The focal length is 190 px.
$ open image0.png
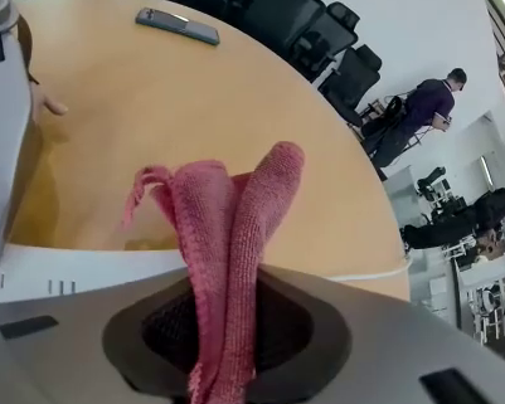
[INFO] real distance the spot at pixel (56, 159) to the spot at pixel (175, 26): 336 mm
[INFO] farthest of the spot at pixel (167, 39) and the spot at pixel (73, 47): the spot at pixel (167, 39)
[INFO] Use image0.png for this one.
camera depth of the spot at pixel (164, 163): 169 mm
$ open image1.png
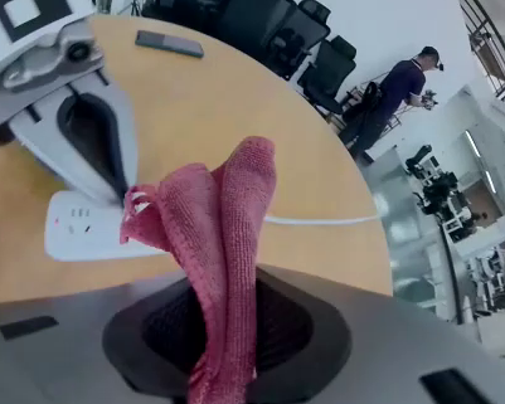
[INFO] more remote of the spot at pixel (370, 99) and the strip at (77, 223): the spot at pixel (370, 99)
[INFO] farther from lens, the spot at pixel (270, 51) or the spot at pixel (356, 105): the spot at pixel (356, 105)
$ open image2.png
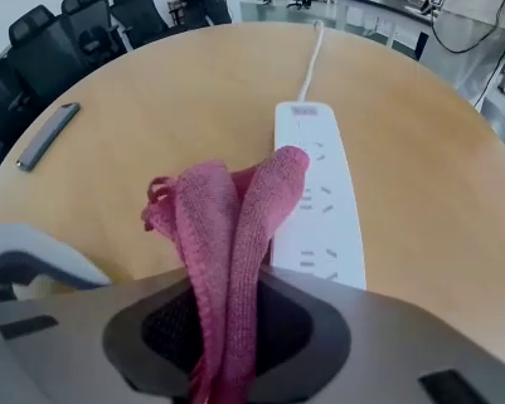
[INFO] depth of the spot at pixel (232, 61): 293 mm
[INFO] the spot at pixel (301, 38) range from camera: 338 mm
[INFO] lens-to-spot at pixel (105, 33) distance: 1022 mm
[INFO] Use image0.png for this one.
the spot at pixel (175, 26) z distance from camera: 250 mm
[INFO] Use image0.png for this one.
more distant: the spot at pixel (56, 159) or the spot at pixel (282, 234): the spot at pixel (282, 234)
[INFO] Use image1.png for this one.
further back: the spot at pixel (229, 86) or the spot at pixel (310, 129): the spot at pixel (310, 129)
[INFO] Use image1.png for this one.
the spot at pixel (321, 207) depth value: 372 mm
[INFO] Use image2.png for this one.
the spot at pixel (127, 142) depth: 210 mm
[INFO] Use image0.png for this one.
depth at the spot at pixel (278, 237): 216 mm
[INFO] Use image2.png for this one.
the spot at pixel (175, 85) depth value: 266 mm
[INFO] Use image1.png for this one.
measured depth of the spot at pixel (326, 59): 1861 mm
